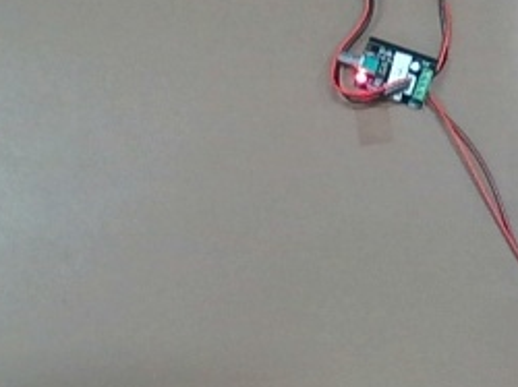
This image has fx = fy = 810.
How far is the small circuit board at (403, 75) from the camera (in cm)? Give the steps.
Actual size ≈ 5.0 cm
Endpoints: (359, 60), (429, 85)
Size in pixels = √((429 − 359)² + (85 − 60)²) = 74 px
Depth = focal length × actual size ÷ size in pixels = 810 × 5.0 ÷ 74 = 54.7 cm
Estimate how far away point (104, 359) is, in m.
0.573
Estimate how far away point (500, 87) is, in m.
0.547
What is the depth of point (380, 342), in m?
0.566
